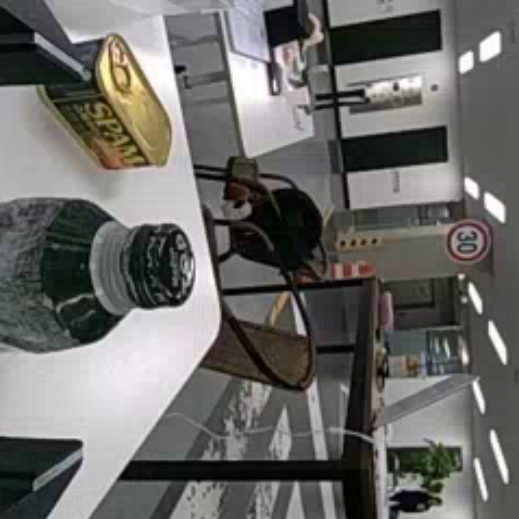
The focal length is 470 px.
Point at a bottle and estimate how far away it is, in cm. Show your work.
Position in the image: (40, 272)
Endpoints: (57, 200), (57, 350)
Apparent span = 350 − 200 = 150 px
True span ≈ 6.5 cm
Distance from the camera = focal length × true span / apparent span = 470 × 6.5 / 150 = 20.4 cm
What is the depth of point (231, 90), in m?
1.10
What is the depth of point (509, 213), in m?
5.95
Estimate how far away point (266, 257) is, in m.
1.82
